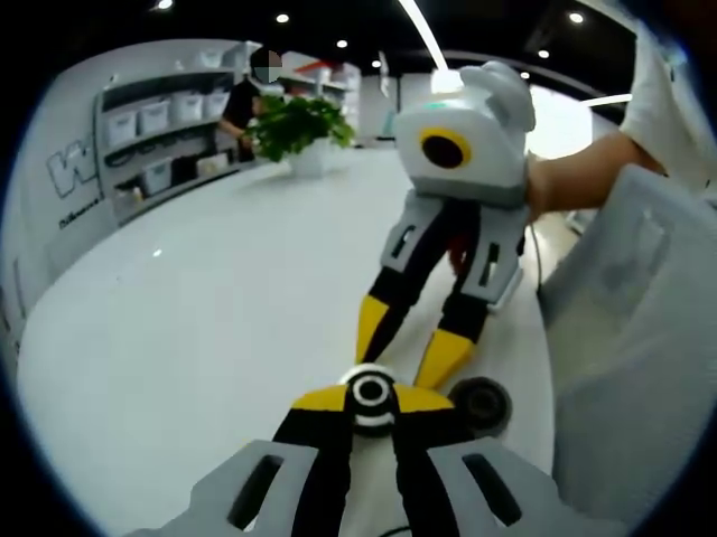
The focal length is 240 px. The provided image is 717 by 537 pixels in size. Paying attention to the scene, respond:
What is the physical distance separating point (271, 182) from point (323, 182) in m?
0.20

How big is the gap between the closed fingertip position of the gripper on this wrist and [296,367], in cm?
6.6

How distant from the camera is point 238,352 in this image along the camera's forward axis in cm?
16.0

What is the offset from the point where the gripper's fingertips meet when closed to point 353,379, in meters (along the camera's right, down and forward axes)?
(-0.011, 0.000, 0.009)

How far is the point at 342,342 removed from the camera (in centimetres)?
17.4

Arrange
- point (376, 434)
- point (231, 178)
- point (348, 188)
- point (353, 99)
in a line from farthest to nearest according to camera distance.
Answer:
point (353, 99) → point (231, 178) → point (348, 188) → point (376, 434)

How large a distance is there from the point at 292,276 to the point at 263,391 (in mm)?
135

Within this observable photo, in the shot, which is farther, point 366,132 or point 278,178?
point 366,132

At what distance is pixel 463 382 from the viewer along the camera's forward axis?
12.5cm

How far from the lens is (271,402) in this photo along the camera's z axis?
0.424 feet

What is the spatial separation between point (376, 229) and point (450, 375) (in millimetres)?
261

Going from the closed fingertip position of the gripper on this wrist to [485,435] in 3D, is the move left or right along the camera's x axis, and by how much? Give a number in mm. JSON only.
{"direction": "right", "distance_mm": 58}

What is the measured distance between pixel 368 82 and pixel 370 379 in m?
5.61

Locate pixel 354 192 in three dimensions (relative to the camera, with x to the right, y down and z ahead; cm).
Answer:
(-3.0, -19.1, 52.8)

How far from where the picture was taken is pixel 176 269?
0.27 m

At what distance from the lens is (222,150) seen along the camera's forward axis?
214.4 centimetres

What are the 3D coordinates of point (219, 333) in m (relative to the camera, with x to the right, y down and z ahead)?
(-0.130, 0.051, 0.175)

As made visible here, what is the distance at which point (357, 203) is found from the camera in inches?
17.92

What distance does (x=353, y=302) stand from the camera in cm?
21.3

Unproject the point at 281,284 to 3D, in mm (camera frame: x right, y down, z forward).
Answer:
(-88, 9, 235)

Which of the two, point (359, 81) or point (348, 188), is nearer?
point (348, 188)

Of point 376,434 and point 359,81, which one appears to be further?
point 359,81

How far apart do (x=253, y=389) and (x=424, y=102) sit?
20.2cm

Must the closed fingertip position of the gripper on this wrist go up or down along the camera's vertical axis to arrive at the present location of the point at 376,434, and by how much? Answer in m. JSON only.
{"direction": "down", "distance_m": 0.031}

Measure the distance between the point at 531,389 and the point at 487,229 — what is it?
0.390 ft

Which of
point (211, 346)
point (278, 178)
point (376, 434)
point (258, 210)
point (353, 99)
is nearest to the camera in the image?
point (376, 434)

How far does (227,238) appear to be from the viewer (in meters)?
0.34
